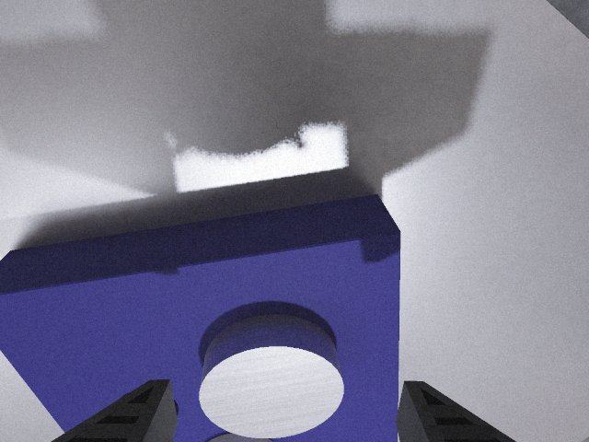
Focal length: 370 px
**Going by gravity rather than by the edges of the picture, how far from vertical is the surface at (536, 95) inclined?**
About 90 deg.

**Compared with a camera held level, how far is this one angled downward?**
About 60 deg.

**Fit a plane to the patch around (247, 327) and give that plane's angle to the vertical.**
About 0 deg.

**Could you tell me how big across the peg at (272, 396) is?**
About 5.0 centimeters.

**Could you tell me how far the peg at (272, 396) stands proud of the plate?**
About 1.4 centimeters.

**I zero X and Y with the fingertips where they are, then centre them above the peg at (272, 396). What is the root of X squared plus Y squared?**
About 3.4 centimeters.

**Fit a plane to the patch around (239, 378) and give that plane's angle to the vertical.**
About 90 deg.

